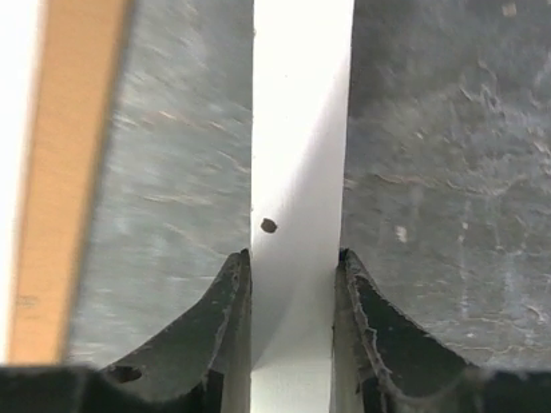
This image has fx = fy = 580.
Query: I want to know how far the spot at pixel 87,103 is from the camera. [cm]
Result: 18.0 centimeters
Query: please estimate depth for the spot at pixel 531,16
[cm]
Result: 16.2 centimeters
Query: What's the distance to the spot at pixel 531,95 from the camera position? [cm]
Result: 16.9 centimeters
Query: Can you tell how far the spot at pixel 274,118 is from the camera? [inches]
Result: 4.9 inches
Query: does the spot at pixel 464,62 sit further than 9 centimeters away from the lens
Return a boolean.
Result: true
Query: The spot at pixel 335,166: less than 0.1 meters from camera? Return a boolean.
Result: false
